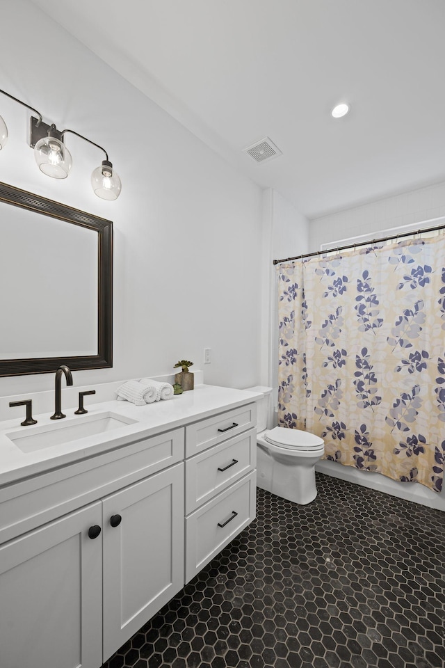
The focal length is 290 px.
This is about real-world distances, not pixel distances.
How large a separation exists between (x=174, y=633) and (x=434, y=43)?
2944 mm

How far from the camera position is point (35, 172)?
1.26m

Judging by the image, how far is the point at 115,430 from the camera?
1.05 metres

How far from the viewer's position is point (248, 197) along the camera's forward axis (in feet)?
8.57

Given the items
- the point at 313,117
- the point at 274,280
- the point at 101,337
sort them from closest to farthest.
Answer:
the point at 101,337
the point at 313,117
the point at 274,280

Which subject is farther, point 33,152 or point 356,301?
point 356,301

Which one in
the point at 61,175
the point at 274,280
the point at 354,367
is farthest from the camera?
the point at 274,280

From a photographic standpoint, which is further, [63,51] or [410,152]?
[410,152]

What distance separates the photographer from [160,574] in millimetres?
1137

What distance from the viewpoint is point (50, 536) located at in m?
0.82

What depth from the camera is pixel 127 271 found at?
1641 mm

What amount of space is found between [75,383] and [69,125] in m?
1.23

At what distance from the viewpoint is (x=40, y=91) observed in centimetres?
129

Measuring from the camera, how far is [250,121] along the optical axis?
1963mm

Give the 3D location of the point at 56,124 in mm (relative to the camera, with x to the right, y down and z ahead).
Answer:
(-763, -962, 1337)

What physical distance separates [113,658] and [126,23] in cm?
268

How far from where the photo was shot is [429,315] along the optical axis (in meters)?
2.06

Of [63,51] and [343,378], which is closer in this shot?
[63,51]

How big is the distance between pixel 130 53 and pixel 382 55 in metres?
1.31

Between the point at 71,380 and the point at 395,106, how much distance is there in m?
2.42

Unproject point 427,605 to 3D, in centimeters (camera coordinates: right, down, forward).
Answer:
(92, 121, 130)

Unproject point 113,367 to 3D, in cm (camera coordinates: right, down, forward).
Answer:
(-58, 18, 156)

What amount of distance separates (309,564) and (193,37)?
274 centimetres
